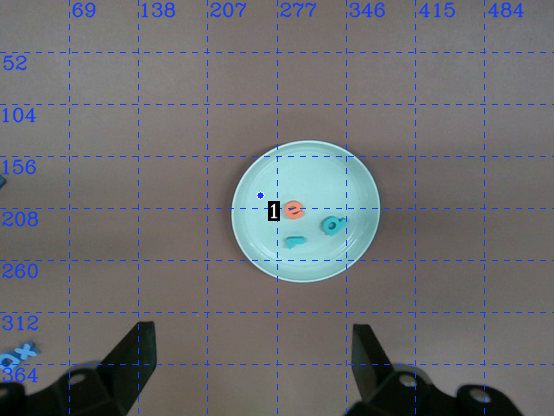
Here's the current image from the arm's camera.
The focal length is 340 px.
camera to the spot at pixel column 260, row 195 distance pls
45.3 cm

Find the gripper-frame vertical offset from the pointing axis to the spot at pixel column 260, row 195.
up: 4.5 cm

